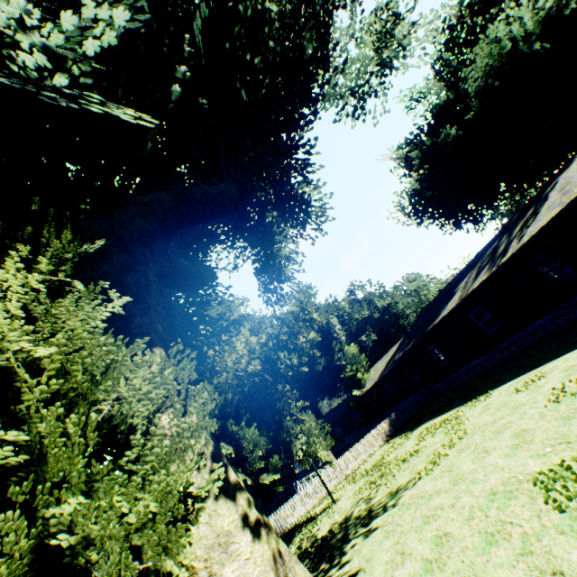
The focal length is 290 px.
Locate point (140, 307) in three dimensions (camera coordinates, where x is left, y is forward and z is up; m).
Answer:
(4.62, 8.99, -0.60)

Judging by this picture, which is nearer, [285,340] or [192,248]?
[192,248]

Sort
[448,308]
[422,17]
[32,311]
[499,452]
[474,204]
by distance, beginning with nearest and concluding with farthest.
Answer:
[32,311] < [499,452] < [422,17] < [448,308] < [474,204]

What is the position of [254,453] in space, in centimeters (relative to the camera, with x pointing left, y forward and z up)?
(358, 3058, -1744)

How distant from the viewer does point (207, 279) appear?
1630 centimetres

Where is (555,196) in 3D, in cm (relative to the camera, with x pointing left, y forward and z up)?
(-1359, 1466, 465)

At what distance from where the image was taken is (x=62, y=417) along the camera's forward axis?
141 inches

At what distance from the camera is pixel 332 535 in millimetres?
12336

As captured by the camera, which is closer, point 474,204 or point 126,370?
point 126,370

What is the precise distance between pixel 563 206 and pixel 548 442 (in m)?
11.5

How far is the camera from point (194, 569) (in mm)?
5230

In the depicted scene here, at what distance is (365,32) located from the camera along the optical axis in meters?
16.4

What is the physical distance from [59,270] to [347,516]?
605 inches

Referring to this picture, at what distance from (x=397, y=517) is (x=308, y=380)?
31582 millimetres

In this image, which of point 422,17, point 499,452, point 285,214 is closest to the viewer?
point 499,452

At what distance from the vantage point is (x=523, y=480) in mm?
6023

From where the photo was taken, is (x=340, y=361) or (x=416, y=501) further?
(x=340, y=361)

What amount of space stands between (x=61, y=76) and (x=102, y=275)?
5.26m

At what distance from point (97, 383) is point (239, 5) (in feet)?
50.9

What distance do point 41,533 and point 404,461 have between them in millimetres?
15058

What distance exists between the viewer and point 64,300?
4.46 m

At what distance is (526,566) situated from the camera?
414 cm

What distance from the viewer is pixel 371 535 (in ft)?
29.0
